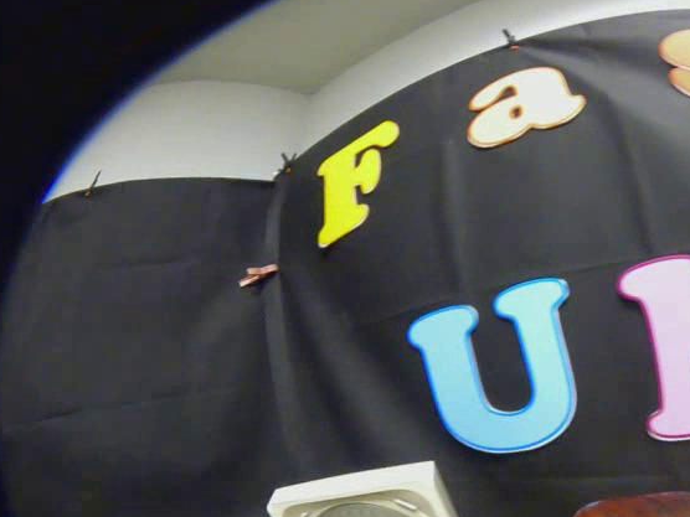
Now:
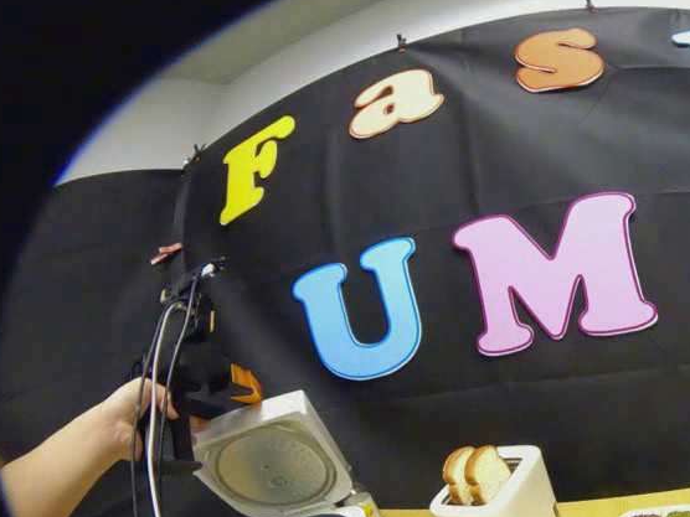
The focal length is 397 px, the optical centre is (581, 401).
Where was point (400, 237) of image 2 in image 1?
[547, 278]
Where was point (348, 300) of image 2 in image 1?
[479, 354]
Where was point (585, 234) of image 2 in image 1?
out of view
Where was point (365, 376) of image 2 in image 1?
[501, 449]
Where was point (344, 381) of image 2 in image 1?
[473, 452]
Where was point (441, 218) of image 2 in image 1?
[602, 256]
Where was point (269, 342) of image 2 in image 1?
[381, 396]
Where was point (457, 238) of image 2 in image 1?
[625, 284]
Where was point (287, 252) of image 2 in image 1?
[401, 286]
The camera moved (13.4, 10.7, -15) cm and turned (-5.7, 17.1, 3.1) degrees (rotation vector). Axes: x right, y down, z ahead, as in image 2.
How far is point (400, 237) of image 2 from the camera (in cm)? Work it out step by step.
Same point in image 1: (547, 278)
Lens distortion: too large to triangulate
Depth by eye ≈ 68.6 cm
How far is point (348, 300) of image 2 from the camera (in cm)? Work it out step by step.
Same point in image 1: (479, 354)
Lens distortion: too large to triangulate
Depth by eye ≈ 71.9 cm
